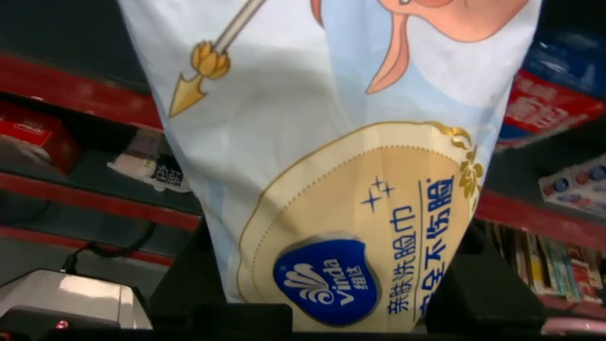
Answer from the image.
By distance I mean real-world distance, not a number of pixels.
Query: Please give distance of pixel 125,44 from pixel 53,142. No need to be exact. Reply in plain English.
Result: It's about 377 millimetres.
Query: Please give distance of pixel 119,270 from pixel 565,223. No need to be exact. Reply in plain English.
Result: It's about 1122 millimetres.
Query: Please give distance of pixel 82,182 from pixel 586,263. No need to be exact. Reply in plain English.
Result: It's about 1394 millimetres.
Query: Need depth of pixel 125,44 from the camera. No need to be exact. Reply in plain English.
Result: Roughly 327 millimetres from the viewpoint.
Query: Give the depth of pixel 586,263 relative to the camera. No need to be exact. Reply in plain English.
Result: The depth is 949 millimetres.
